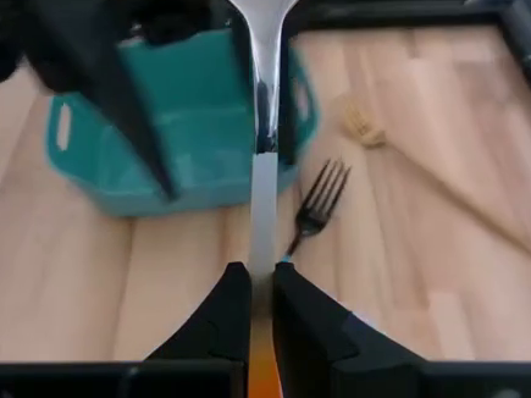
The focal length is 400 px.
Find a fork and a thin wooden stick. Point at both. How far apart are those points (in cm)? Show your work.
Fork: pixel (314, 203), depth ≈ 34.0 cm
Thin wooden stick: pixel (455, 199), depth ≈ 33.9 cm
Offset across the image ≈ 12.3 cm
Depth offset = 34.0 - 33.9 = 0.1 cm
Straight-line distance = √(offset across the image² + depth offset²) = √(12.3² + 0.1²) = 12.3 cm
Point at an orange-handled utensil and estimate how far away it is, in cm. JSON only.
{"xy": [264, 183], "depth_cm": 9.9}
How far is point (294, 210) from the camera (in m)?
0.340
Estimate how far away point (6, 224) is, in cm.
34.7
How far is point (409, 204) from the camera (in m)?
0.338
